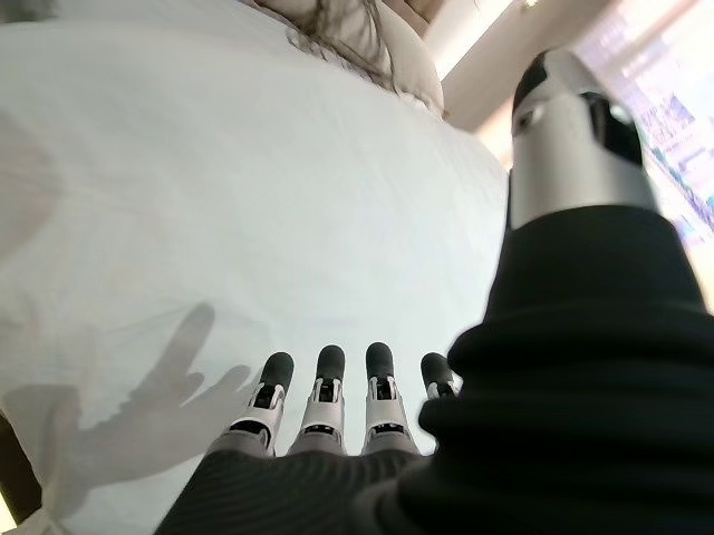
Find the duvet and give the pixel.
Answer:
(223,201)

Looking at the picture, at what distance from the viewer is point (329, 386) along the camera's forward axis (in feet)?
0.394

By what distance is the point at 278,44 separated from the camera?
741 mm

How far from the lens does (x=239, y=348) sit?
25.3 centimetres

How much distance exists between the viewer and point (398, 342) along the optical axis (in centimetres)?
30.8
